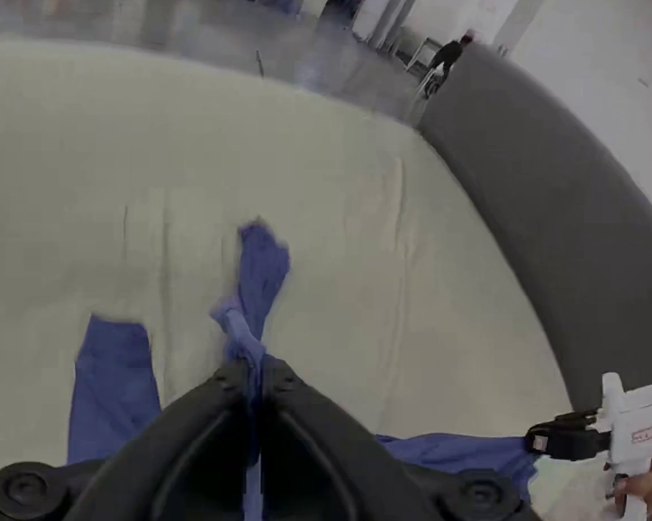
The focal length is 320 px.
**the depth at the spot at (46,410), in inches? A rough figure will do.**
10 in

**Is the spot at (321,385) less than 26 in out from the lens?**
Yes

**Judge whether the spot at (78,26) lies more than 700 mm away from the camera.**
Yes

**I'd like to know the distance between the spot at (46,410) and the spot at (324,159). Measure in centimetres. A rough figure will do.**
79 cm

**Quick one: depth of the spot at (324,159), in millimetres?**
818 mm

